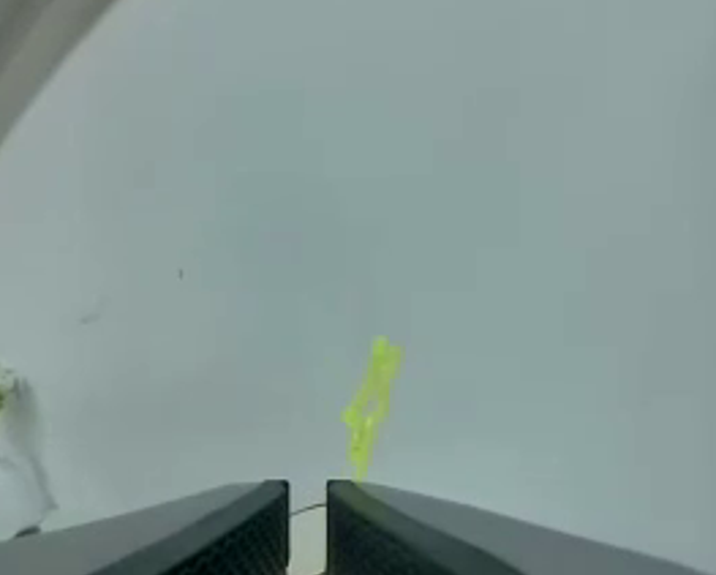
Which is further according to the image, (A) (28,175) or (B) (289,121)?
(A) (28,175)

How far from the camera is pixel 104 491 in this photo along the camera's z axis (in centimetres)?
47.3

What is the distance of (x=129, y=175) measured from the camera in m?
0.35

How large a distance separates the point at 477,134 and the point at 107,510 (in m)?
0.64

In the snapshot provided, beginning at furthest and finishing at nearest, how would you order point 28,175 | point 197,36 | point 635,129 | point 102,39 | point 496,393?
1. point 28,175
2. point 102,39
3. point 197,36
4. point 496,393
5. point 635,129

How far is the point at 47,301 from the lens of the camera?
0.44 meters

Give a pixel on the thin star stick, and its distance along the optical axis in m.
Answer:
(368, 399), 0.293 m

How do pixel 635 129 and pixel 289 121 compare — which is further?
pixel 289 121

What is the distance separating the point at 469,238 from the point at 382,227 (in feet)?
0.18

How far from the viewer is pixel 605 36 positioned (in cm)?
19.7

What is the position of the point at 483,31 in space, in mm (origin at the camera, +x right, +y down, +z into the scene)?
(78, -152, 221)

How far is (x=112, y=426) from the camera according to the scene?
1.412ft

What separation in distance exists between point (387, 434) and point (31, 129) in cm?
54.2

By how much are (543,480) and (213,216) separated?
313mm

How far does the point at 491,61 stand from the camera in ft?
0.73

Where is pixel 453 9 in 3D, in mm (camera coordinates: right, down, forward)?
(62, -169, 224)

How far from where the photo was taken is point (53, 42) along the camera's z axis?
362mm

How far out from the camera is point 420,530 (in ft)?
0.27
